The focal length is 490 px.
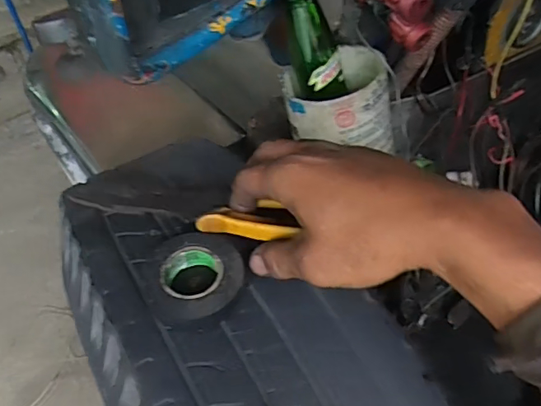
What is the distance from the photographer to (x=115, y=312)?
0.314m

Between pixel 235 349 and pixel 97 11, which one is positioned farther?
pixel 235 349

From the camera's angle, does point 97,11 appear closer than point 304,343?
Yes

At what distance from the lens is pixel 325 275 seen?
25.7 cm

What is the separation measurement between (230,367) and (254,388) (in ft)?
0.060

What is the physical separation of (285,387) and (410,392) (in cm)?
7.4

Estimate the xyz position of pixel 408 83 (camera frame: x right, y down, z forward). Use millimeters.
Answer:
(134, -116, 483)

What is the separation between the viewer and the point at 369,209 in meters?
0.240

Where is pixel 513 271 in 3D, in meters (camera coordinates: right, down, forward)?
(0.102, 0.029, 0.208)

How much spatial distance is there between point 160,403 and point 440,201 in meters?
0.186

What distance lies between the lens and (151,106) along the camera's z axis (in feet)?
7.226

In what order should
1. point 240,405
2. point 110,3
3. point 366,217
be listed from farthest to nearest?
point 240,405
point 366,217
point 110,3

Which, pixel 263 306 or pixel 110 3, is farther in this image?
pixel 263 306

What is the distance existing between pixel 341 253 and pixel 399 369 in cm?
9.9

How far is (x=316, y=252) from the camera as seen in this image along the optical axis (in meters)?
0.257

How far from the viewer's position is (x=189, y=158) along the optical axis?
44.7 centimetres

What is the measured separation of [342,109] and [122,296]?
0.661ft

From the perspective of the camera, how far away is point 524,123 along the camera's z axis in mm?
722

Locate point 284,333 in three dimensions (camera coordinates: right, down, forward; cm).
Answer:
(0.9, 8.0, 30.2)

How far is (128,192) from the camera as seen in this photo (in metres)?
0.376

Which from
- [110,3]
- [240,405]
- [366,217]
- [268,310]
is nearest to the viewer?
[110,3]

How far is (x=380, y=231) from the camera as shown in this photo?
0.236m

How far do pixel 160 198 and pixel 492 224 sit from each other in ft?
0.764
